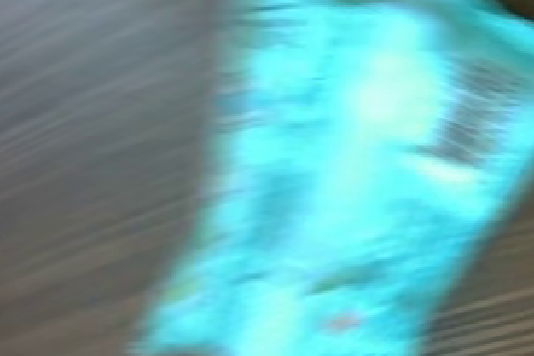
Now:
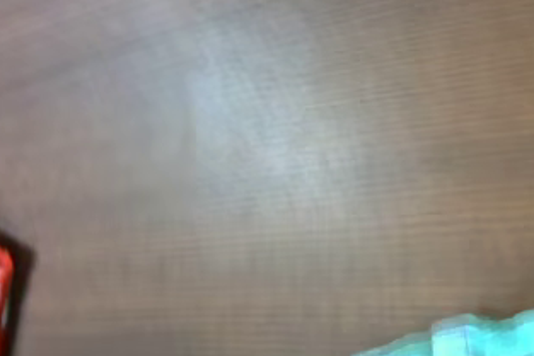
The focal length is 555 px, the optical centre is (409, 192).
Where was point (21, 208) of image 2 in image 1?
out of view
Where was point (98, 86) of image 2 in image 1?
out of view
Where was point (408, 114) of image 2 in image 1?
out of view
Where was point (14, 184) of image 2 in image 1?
out of view
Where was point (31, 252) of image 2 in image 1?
out of view
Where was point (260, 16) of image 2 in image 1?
out of view
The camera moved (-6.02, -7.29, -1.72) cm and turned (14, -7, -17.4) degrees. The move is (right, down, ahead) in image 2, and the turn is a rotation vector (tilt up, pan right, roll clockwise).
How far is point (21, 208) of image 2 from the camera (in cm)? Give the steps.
Same point in image 1: out of view, so can't triangulate
Depth by eye ≈ 24.7 cm
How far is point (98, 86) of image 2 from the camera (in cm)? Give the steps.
Same point in image 1: out of view, so can't triangulate
Depth by eye ≈ 22.3 cm
